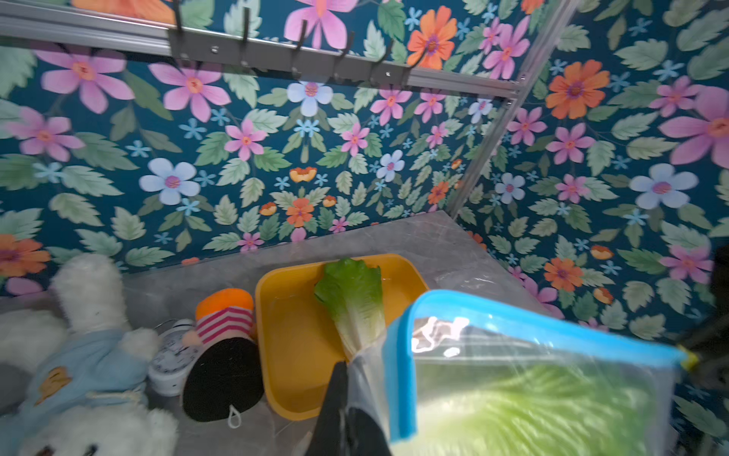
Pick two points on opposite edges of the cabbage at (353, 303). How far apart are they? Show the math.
Actual size ≈ 11.0 cm
Edge pixels: (330, 316), (382, 289)
Apparent size = sqrt((382 - 330)^2 + (316 - 289)^2) = 59 px
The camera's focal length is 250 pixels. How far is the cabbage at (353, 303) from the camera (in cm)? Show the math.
Depth = focal length * actual size / apparent size = 250 * 11.0 / 59 = 46.6 cm
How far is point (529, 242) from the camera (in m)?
0.749
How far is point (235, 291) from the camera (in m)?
0.425
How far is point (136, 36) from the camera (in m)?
0.314
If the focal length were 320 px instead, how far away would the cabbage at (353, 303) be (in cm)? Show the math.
Depth = focal length * actual size / apparent size = 320 * 11.0 / 59 = 59.7 cm
